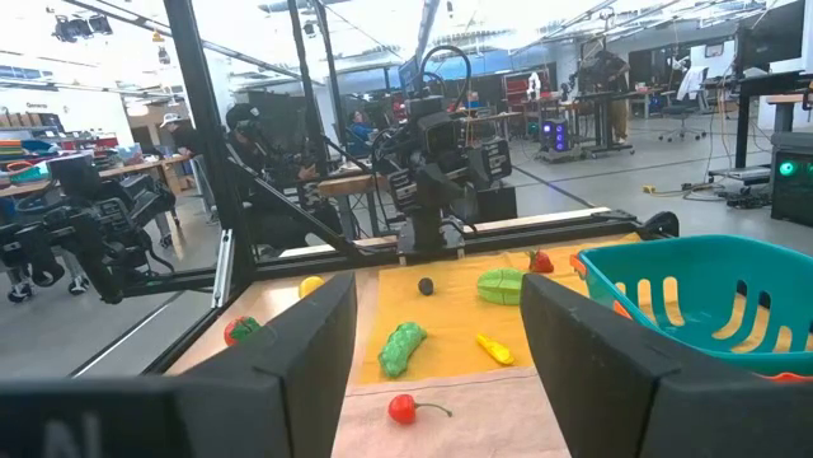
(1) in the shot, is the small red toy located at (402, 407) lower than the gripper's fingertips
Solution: yes
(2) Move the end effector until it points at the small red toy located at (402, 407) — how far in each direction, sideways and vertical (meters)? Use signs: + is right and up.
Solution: [-0.014, -0.219]
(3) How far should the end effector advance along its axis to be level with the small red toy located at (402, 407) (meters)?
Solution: 0.186
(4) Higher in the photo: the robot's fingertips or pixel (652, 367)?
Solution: the robot's fingertips
